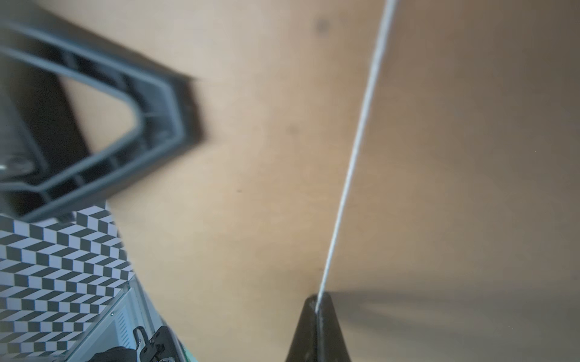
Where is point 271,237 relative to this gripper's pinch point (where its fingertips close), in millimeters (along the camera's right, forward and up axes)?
(-16, -21, 34)

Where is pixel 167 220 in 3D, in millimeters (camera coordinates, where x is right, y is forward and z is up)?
(-53, 79, -12)

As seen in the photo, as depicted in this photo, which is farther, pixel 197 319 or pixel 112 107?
pixel 197 319

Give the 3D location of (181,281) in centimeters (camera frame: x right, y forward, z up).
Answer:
(-6.0, 10.0, -4.3)

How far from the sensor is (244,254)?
3.17 inches

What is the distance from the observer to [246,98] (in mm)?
51

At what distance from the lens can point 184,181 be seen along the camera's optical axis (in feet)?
0.221

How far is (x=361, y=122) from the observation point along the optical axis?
5.0 cm

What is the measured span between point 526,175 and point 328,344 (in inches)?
2.80

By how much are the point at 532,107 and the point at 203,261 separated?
0.113m

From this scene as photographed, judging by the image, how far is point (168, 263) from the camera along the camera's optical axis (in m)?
0.094

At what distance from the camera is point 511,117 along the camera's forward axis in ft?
0.149

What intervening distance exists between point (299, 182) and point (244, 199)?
20mm

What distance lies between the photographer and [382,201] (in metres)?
0.061

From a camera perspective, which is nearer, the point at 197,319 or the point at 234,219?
the point at 234,219

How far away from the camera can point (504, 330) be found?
84mm

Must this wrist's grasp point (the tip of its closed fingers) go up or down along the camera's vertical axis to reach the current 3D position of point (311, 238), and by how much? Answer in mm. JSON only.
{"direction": "up", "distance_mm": 35}

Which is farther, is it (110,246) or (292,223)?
(110,246)

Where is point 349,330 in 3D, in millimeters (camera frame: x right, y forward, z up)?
(23, 98, -64)

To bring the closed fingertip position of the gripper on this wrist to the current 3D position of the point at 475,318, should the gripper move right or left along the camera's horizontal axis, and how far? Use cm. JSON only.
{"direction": "right", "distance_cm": 6.6}

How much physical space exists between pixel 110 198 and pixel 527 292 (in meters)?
0.157

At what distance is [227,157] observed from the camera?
0.197 ft

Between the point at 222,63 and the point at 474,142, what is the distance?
63 millimetres

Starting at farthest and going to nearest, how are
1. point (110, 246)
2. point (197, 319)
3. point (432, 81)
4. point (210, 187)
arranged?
point (110, 246), point (197, 319), point (210, 187), point (432, 81)

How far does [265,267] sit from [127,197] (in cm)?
5.8

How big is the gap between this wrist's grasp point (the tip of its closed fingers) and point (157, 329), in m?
0.553

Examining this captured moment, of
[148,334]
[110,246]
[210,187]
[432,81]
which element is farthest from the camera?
[110,246]
